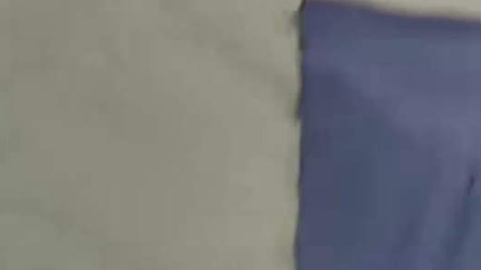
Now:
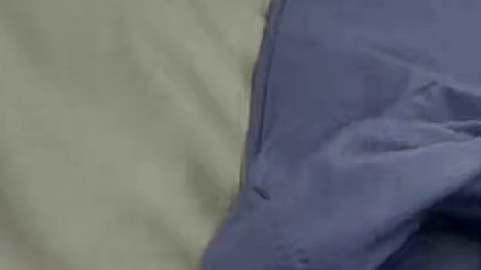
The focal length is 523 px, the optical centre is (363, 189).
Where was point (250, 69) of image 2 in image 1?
[300, 76]
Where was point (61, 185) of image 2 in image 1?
[231, 104]
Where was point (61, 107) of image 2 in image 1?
[219, 81]
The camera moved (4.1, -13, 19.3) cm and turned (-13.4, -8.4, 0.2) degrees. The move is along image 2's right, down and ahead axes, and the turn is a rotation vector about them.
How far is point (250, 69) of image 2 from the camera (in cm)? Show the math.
Same point in image 1: (300, 76)
Lens distortion: small
Without the rotation = (300, 76) rotated by (13.4, 8.4, -0.2) degrees = (375, -60)
Disparity in y = -60 - 69 = -129 px
Pixels from centre = -60 - 189 = -249 px
Depth = (focal length · move down - pixels from centre · move ahead) / disparity = (523 · (-13) - (-249) · 19.3) / (-129) = (-6799 - (-4805.7)) / (-129) = -1993.3 / (-129) = 15.5 cm
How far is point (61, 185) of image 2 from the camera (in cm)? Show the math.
Same point in image 1: (231, 104)
Lens distortion: too large to triangulate
Depth ≈ 12.3 cm
